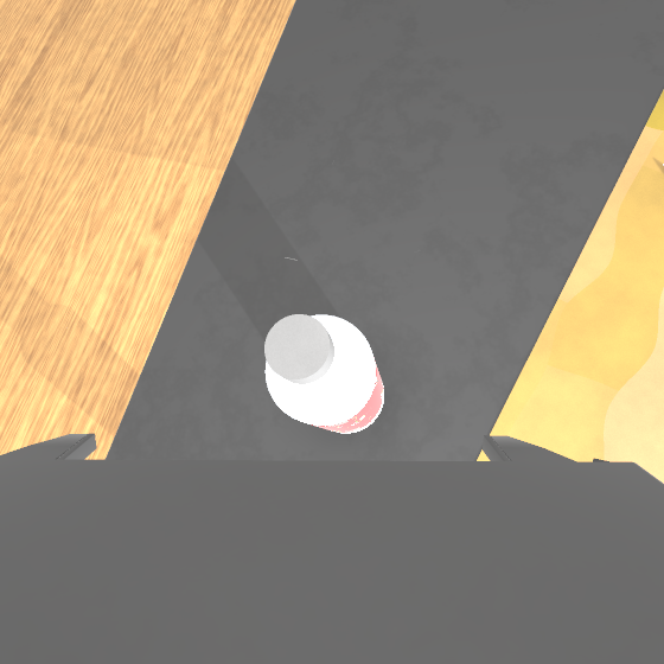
| the bottle at 310,359 distance from the spot at pixel 366,160 (cm) | 28.0 |
| the spot at pixel 63,261 distance from the spot at pixel 330,445 (cm) | 159.2 |
| the spot at pixel 237,164 distance from the spot at pixel 289,26 (cm) | 17.5 |
| the spot at pixel 484,90 distance from the spot at pixel 582,311 (cm) | 22.8 |
| camera range gap the spot at pixel 63,261 over the bottle at 310,359 (cm) | 136.3 |
| the spot at pixel 237,164 camera distance (cm) | 42.7 |
| farther of the spot at pixel 289,26 and the spot at pixel 484,90 | spot at pixel 289,26 |
